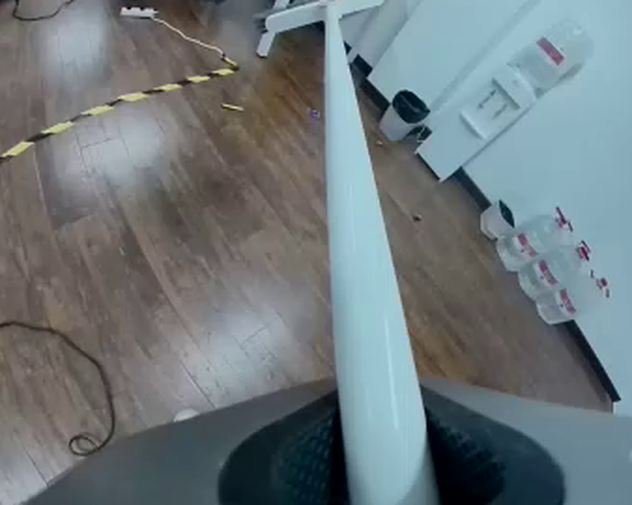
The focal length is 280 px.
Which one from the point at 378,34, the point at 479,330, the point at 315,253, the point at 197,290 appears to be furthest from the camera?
the point at 378,34

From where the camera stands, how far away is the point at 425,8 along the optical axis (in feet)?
4.510

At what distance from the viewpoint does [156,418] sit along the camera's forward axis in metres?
0.675

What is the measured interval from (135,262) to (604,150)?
2.458m

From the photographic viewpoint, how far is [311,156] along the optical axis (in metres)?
1.377

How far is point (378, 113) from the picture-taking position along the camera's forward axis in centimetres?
190.8

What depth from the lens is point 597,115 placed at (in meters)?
1.090

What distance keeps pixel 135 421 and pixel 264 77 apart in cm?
172.7

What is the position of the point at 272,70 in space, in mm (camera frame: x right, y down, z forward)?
(-312, -1133, 1603)

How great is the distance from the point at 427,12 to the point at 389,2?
514 mm

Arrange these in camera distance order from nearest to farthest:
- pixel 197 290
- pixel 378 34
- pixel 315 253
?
pixel 197 290
pixel 315 253
pixel 378 34

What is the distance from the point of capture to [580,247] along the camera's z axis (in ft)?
4.572

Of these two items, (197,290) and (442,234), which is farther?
(442,234)

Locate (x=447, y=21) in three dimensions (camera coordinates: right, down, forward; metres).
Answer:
(0.763, -1.462, 1.323)

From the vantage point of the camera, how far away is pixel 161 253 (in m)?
0.885

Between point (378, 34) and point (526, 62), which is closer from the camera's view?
point (526, 62)

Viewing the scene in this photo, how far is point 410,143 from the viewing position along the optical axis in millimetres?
1919

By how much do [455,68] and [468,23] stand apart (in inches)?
11.72

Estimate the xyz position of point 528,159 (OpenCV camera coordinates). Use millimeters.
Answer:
(1440, -644, 1539)

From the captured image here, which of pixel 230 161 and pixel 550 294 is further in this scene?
pixel 550 294

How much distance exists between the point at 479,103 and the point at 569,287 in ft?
4.648

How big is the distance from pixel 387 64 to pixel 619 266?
2.261 meters

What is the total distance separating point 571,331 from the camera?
1.728 meters
